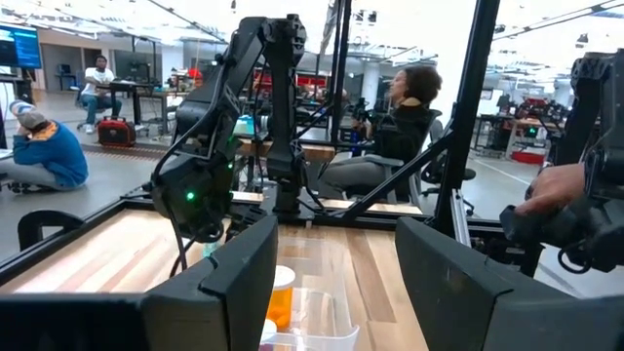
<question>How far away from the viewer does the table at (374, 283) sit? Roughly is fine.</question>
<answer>Roughly 53cm.</answer>
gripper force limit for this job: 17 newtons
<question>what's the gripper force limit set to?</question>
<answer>it's set to 17 newtons.</answer>
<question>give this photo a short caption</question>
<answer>robot workspace in a busy open lab</answer>
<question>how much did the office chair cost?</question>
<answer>can't tell from a photo</answer>
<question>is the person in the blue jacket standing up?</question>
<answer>no, they're sitting down low on the floor.</answer>
